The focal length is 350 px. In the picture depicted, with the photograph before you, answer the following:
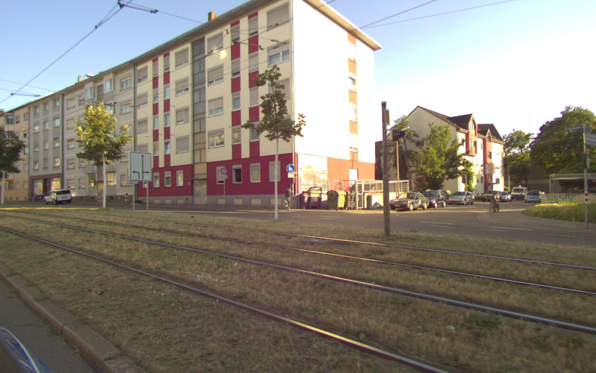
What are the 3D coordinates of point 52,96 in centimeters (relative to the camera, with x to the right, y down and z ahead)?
(-3609, -1288, 5209)

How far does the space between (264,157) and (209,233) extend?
17672 millimetres

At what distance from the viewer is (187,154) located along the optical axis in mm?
33622

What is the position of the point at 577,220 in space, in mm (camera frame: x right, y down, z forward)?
(12140, 1439, 14937)

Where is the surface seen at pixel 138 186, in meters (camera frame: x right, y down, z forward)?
(-17.67, 0.04, 39.20)

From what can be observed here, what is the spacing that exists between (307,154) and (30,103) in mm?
53405

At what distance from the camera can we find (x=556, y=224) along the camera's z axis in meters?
14.3

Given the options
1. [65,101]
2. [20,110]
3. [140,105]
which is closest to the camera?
[140,105]

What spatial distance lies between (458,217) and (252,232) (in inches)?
523

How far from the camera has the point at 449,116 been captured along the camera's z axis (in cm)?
5692

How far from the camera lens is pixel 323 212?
74.0ft

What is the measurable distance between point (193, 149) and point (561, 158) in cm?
4406

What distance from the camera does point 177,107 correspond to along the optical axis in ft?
113

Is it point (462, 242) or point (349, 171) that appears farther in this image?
point (349, 171)

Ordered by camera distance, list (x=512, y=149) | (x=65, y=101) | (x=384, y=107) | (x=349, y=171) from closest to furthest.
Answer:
(x=384, y=107) < (x=349, y=171) < (x=65, y=101) < (x=512, y=149)

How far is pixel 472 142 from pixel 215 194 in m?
42.9

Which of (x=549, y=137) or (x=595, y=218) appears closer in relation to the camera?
(x=595, y=218)

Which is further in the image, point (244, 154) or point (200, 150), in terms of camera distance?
point (200, 150)

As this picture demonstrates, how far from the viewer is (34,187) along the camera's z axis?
57.3 meters

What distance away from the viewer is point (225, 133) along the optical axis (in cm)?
3014

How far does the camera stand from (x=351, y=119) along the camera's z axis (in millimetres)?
32119

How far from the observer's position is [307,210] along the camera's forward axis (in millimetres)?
24262

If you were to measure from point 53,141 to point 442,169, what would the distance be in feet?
180
